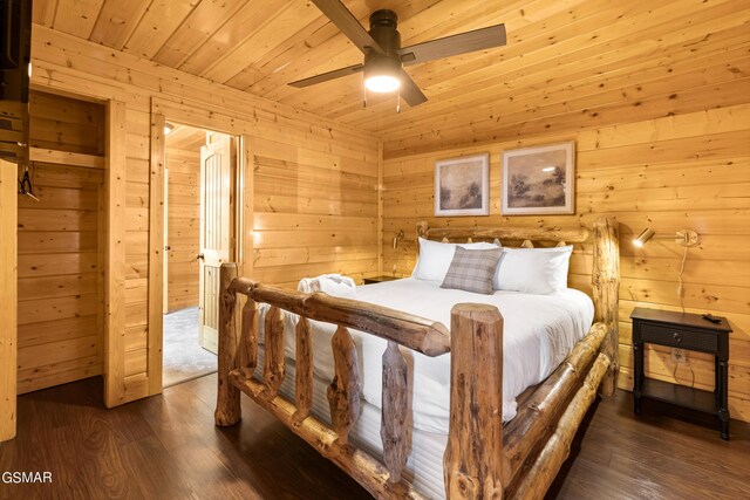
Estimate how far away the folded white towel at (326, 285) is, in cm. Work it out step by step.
Edges: (299, 281), (356, 287)
True size: about 33.7 cm
Apparent size = sqrt((356 - 299)^2 + (287 - 281)^2) = 57 px
Focal length: about 350 px
Depth = focal length * true size / apparent size = 350 * 33.7 / 57 = 206.9 cm
